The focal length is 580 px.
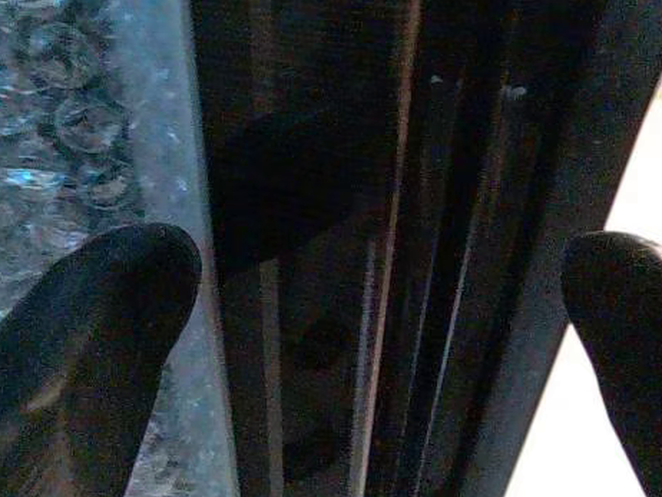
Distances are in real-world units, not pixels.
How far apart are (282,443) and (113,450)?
0.081 meters

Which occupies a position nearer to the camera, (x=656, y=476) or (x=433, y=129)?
(x=656, y=476)

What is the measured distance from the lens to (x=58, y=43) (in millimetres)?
84

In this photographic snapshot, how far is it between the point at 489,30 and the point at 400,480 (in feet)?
0.441

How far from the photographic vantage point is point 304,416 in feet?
0.457

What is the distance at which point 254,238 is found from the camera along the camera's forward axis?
10.6 centimetres

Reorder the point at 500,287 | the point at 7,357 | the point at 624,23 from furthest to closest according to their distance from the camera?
the point at 500,287, the point at 624,23, the point at 7,357

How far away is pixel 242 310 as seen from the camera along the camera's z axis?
118 millimetres

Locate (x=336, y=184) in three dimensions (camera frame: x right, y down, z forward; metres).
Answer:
(0.001, -0.012, 0.104)

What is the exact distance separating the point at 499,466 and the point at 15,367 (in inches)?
5.89

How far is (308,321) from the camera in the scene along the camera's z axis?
12.3cm

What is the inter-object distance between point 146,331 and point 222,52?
4.3 centimetres

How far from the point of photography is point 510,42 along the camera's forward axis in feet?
0.315

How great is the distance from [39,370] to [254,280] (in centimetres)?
5.6

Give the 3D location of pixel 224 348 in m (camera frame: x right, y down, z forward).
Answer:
(-0.023, 0.022, 0.126)

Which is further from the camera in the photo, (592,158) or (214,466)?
(214,466)

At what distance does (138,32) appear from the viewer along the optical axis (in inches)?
3.35

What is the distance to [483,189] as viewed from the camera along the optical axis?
0.114 metres

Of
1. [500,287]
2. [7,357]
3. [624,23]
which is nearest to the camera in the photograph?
[7,357]

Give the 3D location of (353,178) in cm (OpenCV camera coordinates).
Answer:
(0.4, -1.3, 10.4)

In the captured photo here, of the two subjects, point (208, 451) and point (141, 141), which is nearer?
point (141, 141)

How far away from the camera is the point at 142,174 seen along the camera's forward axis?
9.9 cm
